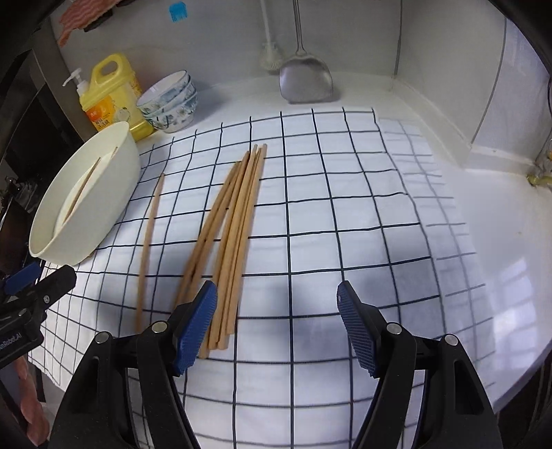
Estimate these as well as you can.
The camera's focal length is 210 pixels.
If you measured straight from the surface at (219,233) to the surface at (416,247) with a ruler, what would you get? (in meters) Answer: Around 0.202 m.
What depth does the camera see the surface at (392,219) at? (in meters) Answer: Roughly 0.196 m from the viewpoint.
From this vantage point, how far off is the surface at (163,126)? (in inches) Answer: 12.5 in or so.
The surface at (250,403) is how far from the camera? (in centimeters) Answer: Looks like 13.2 cm.
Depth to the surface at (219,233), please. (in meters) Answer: Estimated at 0.215 m.
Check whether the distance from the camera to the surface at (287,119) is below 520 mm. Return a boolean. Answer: True
